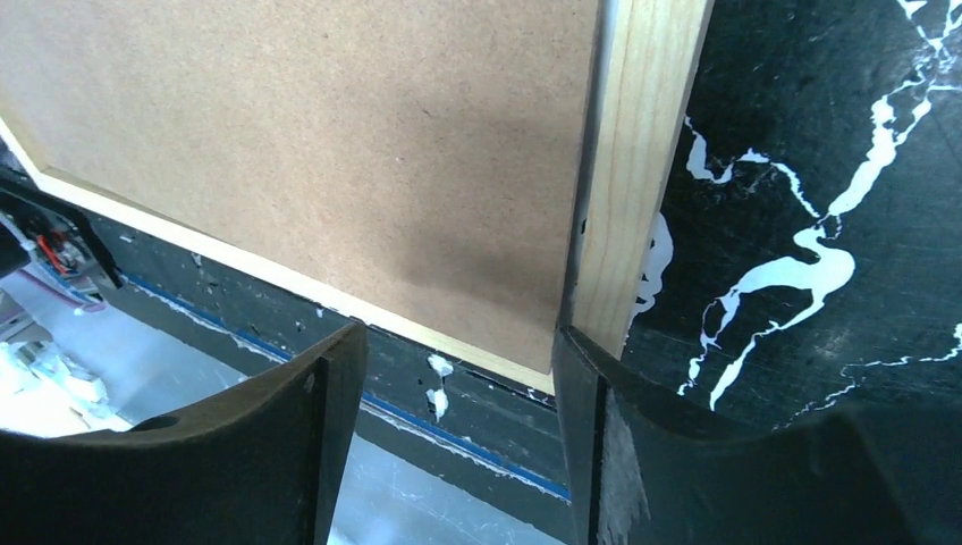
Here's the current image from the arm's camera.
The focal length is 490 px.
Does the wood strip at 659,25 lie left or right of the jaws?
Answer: right
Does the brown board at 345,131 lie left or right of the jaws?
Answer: left
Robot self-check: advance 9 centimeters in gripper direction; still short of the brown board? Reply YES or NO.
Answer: NO
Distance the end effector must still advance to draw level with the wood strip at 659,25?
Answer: 1.5 centimeters
